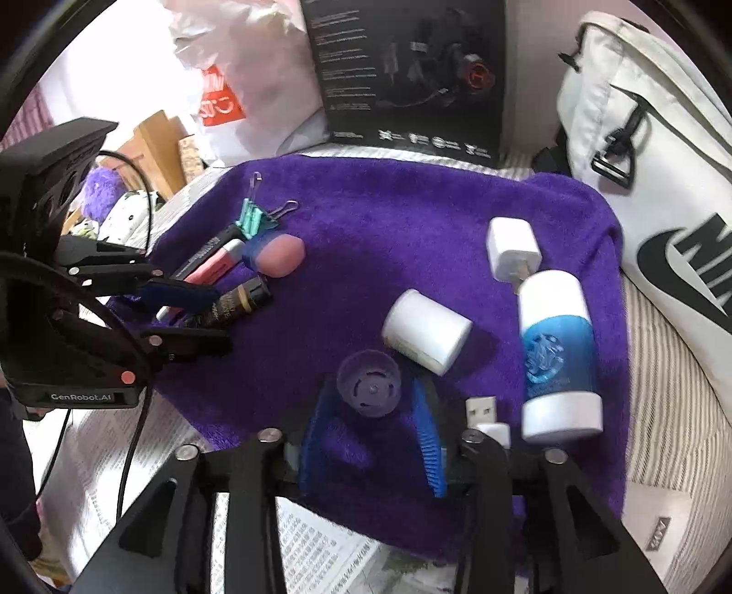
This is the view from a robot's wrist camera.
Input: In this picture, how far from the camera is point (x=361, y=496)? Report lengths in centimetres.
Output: 10.2 cm
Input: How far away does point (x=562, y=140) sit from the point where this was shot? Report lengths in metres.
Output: 0.214 m
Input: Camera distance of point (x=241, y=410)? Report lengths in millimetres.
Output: 132 mm
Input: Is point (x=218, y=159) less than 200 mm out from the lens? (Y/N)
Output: N
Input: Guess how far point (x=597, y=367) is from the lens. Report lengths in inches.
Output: 3.6 in
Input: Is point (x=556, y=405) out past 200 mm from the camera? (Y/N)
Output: N
